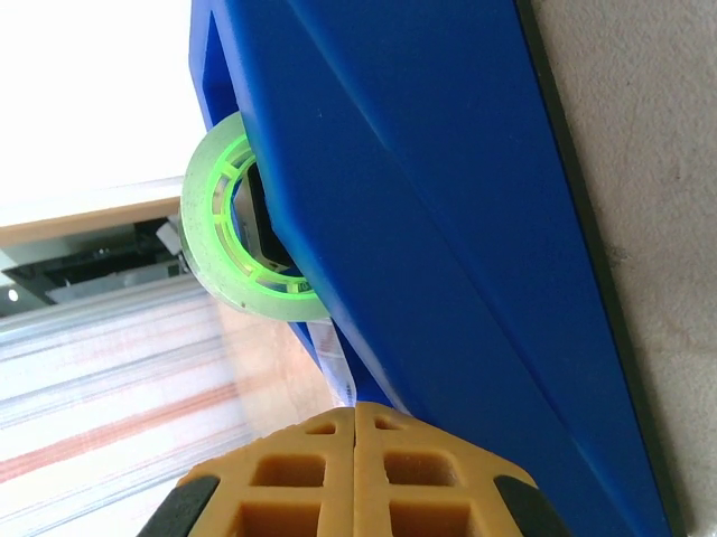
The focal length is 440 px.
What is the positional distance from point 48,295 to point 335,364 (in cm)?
408.0

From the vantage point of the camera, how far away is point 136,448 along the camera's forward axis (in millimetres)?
832

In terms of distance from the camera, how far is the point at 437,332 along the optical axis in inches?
3.13

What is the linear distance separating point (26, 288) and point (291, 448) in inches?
164.34

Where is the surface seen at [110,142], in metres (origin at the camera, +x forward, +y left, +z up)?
(0.561, 0.314, 0.158)

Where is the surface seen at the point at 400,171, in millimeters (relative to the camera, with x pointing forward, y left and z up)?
(79, -8, 17)

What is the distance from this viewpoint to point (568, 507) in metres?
0.09

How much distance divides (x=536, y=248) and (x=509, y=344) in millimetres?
20

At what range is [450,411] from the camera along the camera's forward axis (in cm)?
8.0

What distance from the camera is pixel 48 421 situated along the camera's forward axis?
2.621ft

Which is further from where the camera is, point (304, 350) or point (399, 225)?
point (304, 350)

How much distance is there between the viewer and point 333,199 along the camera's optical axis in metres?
0.08

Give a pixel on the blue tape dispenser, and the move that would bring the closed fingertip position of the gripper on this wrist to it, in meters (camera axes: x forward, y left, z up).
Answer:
[448,224], offset (-0.013, -0.016, 0.041)

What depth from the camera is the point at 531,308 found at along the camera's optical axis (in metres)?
0.09

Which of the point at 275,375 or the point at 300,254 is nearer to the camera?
the point at 300,254

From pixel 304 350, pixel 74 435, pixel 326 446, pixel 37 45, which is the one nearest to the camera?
pixel 326 446

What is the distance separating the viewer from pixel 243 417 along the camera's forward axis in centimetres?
91.0

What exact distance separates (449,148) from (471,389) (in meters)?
0.04
